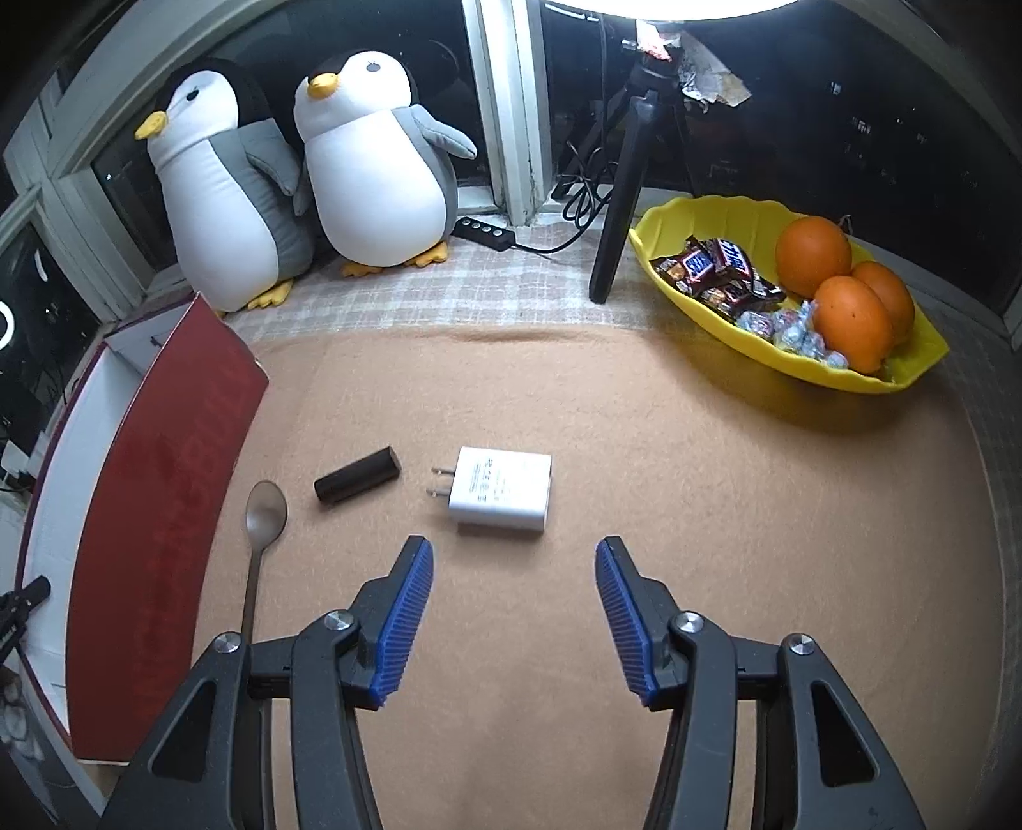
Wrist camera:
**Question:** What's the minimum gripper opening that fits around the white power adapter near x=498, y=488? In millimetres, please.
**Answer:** around 48 mm

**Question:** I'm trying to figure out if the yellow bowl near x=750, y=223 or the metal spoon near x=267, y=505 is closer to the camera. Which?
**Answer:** the metal spoon

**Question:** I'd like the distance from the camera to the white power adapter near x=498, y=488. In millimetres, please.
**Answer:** around 189 mm

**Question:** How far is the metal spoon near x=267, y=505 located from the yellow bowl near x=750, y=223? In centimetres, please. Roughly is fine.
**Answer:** around 45 cm

